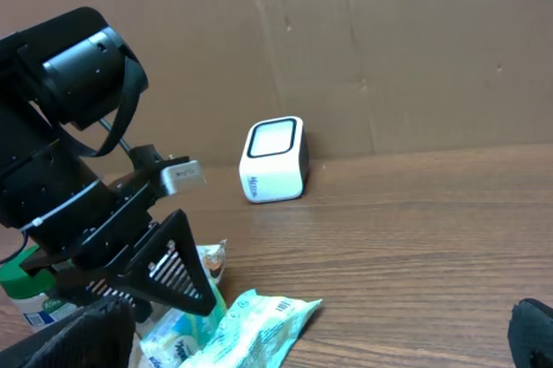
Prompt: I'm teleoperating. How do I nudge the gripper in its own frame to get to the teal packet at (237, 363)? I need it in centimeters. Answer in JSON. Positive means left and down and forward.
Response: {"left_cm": 6, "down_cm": 17, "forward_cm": 12}

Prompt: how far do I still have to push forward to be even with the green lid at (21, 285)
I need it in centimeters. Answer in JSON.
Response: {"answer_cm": 21}

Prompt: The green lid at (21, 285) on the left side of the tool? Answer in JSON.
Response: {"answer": true}

